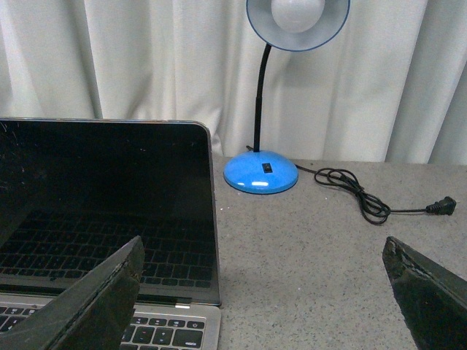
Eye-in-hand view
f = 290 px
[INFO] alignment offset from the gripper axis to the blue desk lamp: 56 mm to the right; 56 mm up.
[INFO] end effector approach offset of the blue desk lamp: 308 mm.
